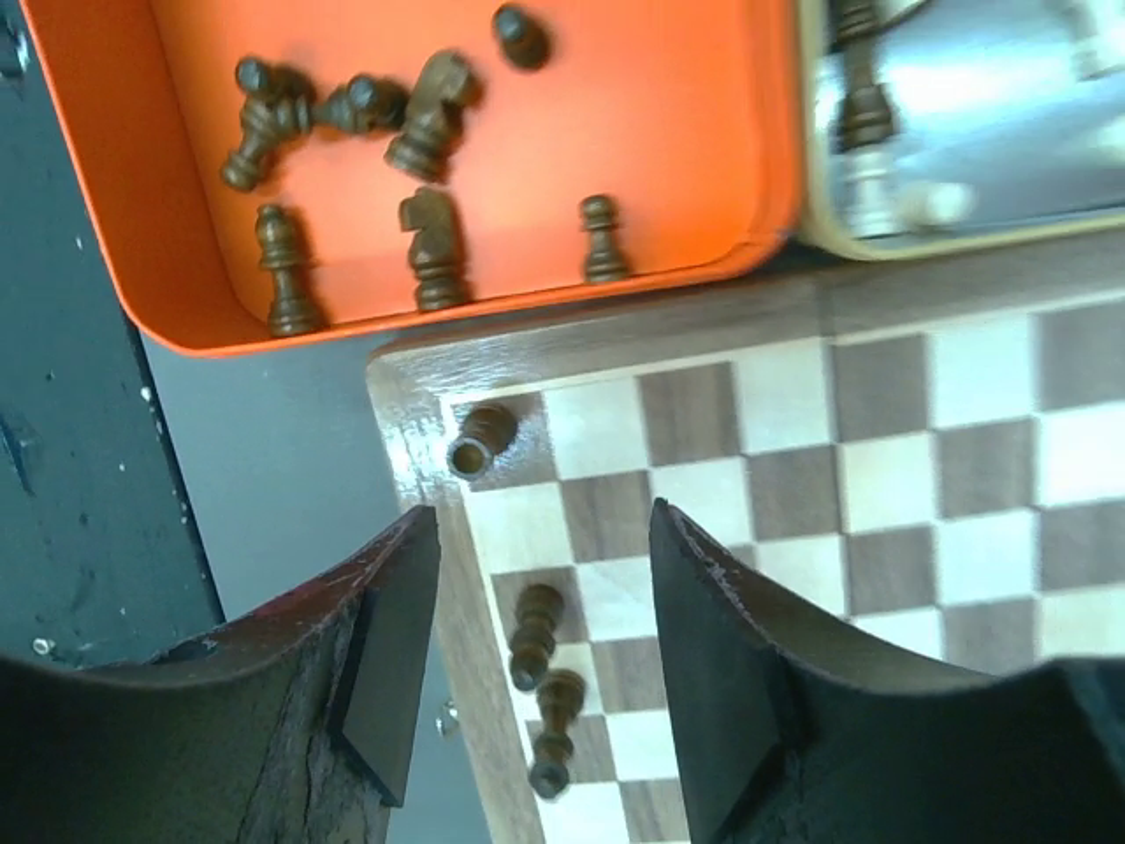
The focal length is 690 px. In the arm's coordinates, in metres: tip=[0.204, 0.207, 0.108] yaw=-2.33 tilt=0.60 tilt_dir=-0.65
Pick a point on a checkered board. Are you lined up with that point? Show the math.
Checkered board: pixel (914, 493)
Spot straight below the gripper: (565, 428)
Gap right in the image: about 0.110 m
Gap up in the image: about -0.017 m
Image right, in the arm's axes = (cos(yaw), sin(yaw)) = (cos(-2.33), sin(-2.33)) = (-0.688, -0.725)
Image up, in the arm's axes = (-sin(yaw), cos(yaw)) = (0.725, -0.688)
Move = gap right * image right + gap up * image up = 0.110 * (-0.688, -0.725) + (-0.017) * (0.725, -0.688) = (-0.088, -0.068) m
Target = tip + move = (0.204, 0.207) + (-0.088, -0.068) = (0.116, 0.139) m
Length of the move = sqrt((-0.088)^2 + (-0.068)^2) = 0.111 m
Lined up (within 0.02 m)? 0.111 >= 0.02, so no
